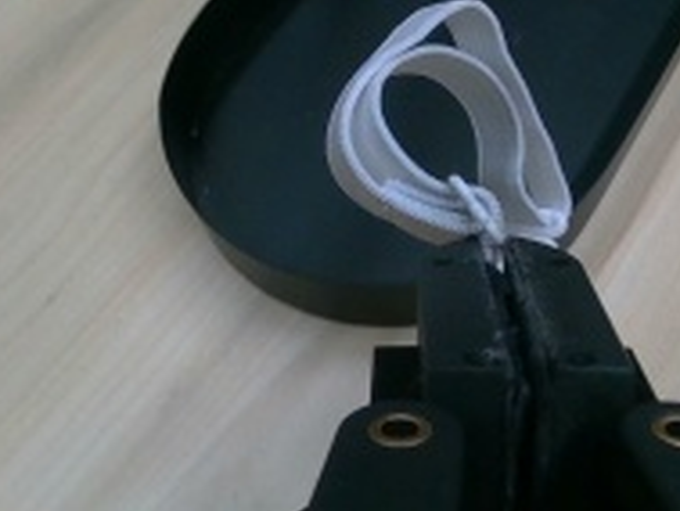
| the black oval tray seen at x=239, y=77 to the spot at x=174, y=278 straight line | 8.4 cm |
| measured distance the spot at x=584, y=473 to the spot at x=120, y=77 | 27.9 cm |
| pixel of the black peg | black peg not visible |
